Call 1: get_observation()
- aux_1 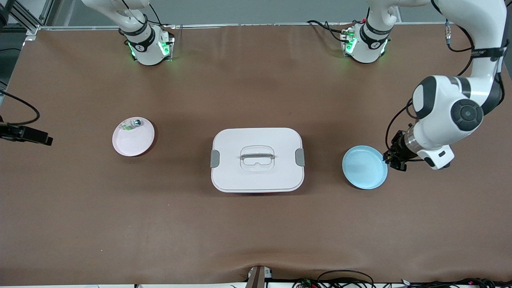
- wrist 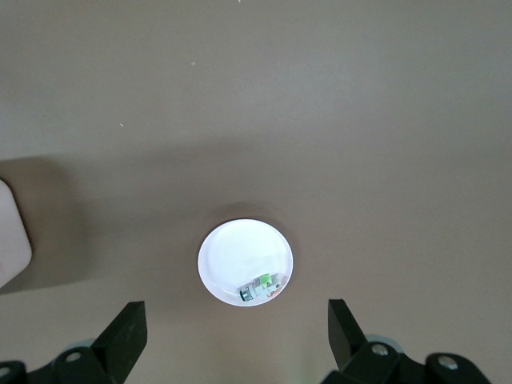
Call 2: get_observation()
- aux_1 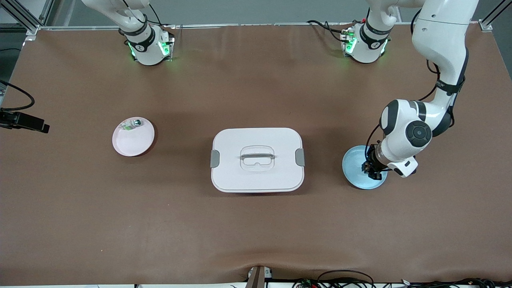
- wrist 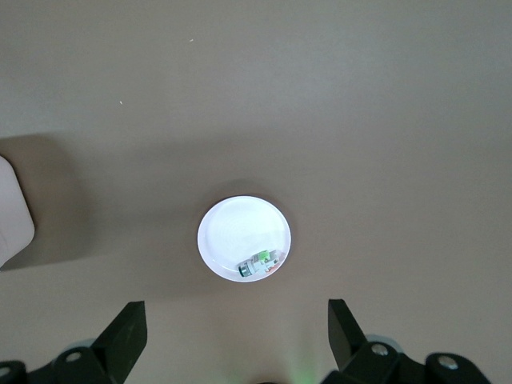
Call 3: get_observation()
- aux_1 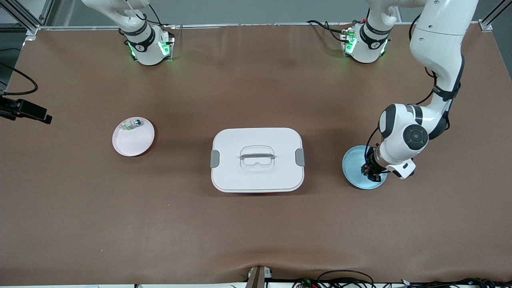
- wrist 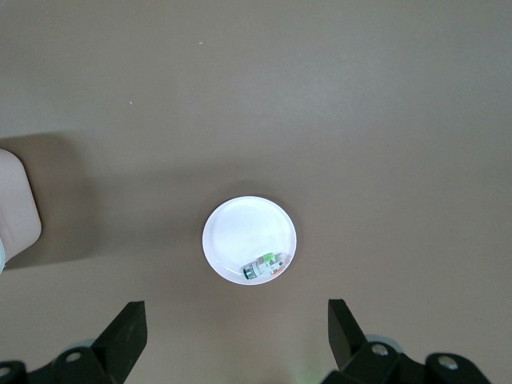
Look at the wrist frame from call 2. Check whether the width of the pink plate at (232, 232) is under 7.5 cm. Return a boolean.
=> False
